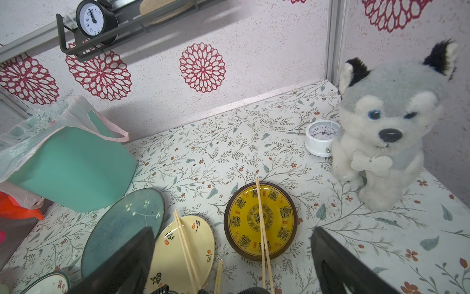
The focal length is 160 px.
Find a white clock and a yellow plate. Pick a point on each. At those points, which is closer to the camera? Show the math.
White clock: pixel (321, 137), depth: about 40.7 cm
Yellow plate: pixel (279, 216), depth: about 34.1 cm
Comparison: 34.1 < 40.7
Closer to the camera: yellow plate
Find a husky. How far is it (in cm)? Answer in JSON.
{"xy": [389, 114], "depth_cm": 21.8}
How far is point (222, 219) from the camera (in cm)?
37.8
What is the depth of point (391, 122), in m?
0.217
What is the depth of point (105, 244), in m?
0.411
